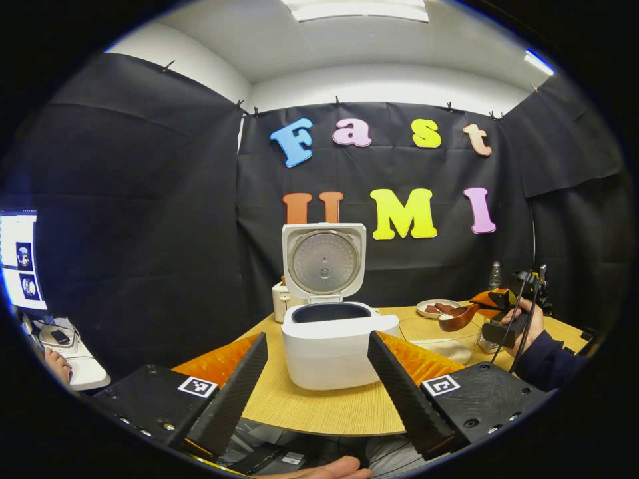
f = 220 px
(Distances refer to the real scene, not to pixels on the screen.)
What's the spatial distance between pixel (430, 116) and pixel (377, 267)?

104.3 centimeters

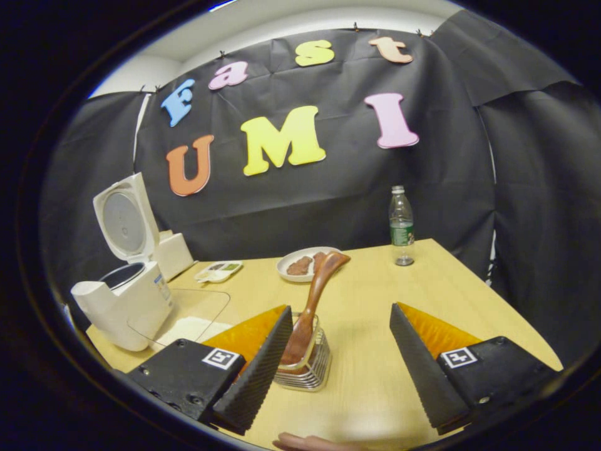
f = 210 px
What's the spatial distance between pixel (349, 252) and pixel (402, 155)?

46.7 centimeters

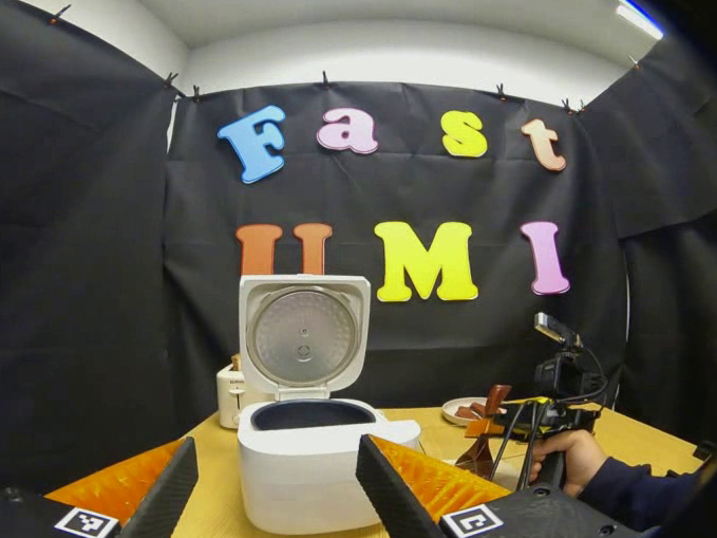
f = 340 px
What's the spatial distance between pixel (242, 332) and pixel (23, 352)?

53.9 centimeters

